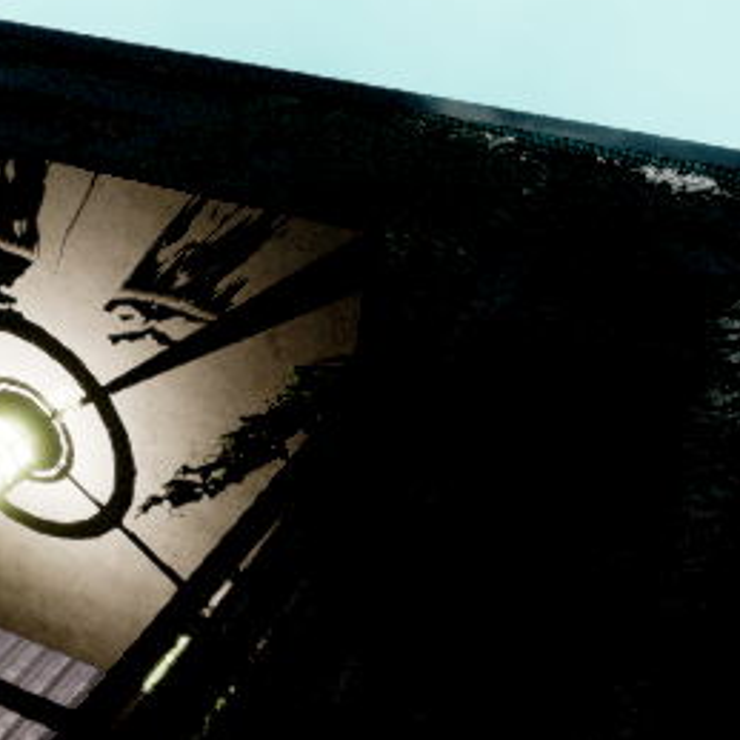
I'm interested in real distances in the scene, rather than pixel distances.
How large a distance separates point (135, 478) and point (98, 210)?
1.07m

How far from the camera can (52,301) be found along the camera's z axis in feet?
11.1

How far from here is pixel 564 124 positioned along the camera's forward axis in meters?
5.29

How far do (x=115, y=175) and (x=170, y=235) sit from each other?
0.25 meters

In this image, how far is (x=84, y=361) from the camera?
3454 millimetres

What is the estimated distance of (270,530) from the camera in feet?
7.77

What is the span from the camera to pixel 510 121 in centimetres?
532

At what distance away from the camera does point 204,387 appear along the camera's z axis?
3.29 meters

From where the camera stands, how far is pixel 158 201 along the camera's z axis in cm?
304

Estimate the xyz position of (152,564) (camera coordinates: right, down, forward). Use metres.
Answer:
(-0.95, 0.83, 3.83)

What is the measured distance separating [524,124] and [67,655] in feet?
12.0

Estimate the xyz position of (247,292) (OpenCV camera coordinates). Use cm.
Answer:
(-41, -24, 306)

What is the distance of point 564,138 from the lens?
520 cm

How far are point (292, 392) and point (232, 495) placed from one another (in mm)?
750

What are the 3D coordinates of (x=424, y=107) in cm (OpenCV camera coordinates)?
(26, -137, 544)

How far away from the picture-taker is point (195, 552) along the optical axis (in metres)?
3.69
